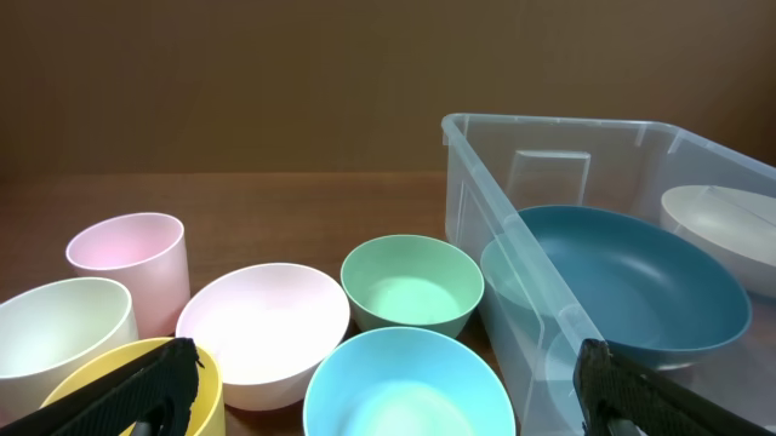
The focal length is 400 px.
Input: distance gripper fingertips→the green bowl at pixel (414, 284)?
Output: 290 millimeters.
Input: distance gripper fingertips→the blue bowl at pixel (403, 383)?
Output: 201 millimeters.
